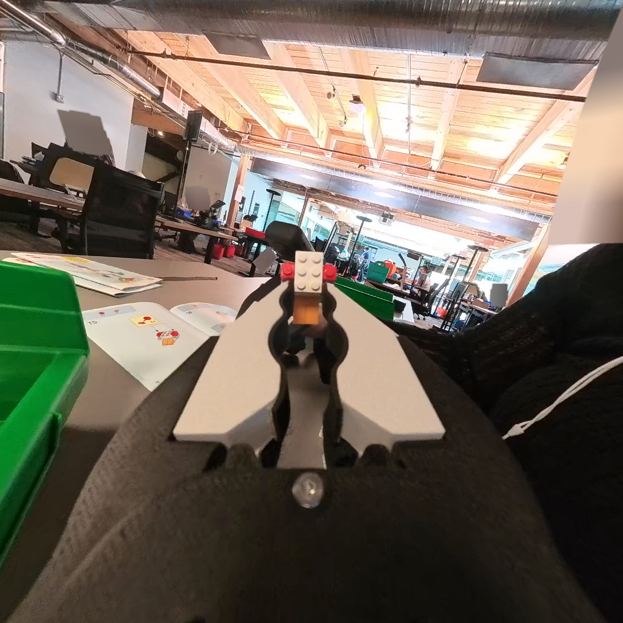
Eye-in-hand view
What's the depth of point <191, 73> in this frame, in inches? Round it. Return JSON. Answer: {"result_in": 191}
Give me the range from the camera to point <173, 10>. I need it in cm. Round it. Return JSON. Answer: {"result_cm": 250}
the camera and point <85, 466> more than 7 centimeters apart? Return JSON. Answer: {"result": true}
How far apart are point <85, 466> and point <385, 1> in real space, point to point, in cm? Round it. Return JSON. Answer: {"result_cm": 295}
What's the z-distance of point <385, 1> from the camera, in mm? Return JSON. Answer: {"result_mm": 1870}
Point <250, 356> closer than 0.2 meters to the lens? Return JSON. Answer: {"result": true}
